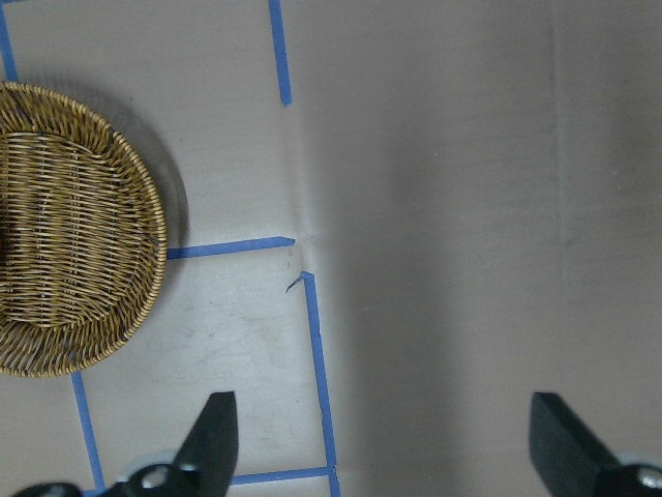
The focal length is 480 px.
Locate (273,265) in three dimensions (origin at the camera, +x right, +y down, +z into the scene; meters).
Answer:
(-0.061, 0.017, 0.448)

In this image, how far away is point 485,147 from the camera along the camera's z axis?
428mm

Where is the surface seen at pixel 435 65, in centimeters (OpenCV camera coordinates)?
(8.3, -15.6, 41.5)

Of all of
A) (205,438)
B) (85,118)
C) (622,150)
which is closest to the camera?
(205,438)

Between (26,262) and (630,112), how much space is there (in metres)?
0.558

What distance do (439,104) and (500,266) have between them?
0.518 ft

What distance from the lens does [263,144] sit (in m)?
0.427

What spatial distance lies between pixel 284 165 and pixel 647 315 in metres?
0.369

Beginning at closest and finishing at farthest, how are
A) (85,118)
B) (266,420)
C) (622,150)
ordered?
(85,118) < (622,150) < (266,420)

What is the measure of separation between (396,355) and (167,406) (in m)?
0.230

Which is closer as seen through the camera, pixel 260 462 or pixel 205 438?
pixel 205 438

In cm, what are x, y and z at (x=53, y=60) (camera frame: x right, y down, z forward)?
(-24.5, -16.0, 41.3)

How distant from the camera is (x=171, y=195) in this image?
43.5 centimetres

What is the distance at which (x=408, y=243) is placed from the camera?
1.458ft

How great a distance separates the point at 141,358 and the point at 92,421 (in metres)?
0.086

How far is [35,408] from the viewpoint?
0.474 meters

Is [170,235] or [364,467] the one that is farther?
[364,467]

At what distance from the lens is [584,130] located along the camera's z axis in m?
0.425

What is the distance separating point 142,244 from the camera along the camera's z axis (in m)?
0.432

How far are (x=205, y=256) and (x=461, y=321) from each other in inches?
9.75

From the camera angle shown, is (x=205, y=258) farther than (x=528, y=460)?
No

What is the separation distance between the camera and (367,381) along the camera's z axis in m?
0.470

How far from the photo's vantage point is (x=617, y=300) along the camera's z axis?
456mm
